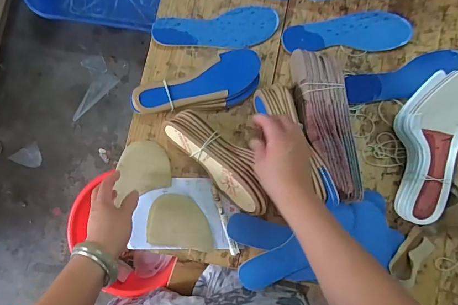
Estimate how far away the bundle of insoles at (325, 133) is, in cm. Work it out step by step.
Edge pixels: (316, 52), (341, 200)
True span ≈ 25.9 cm
Span in pixels = √((341 − 316)² + (200 − 52)²) = 150 px
Focal length ≈ 340 px
Depth = focal length × true span / span in pixels = 340 × 25.9 / 150 = 58.7 cm
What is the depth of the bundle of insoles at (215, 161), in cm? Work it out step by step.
Edge pixels: (172, 117), (267, 211)
True span ≈ 22.9 cm
Span in pixels = √((267 − 172)² + (211 − 117)²) = 134 px
Depth = focal length × true span / span in pixels = 340 × 22.9 / 134 = 58.1 cm
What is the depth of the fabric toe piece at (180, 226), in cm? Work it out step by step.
Edge pixels: (146, 230), (211, 231)
True span ≈ 11.7 cm
Span in pixels = √((211 − 146)² + (231 − 230)²) = 65 px
Depth = focal length × true span / span in pixels = 340 × 11.7 / 65 = 61.2 cm
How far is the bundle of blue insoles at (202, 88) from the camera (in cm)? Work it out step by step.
Edge pixels: (135, 112), (261, 61)
True span ≈ 24.8 cm
Span in pixels = √((261 − 135)² + (112 − 61)²) = 136 px
Depth = focal length × true span / span in pixels = 340 × 24.8 / 136 = 62.0 cm
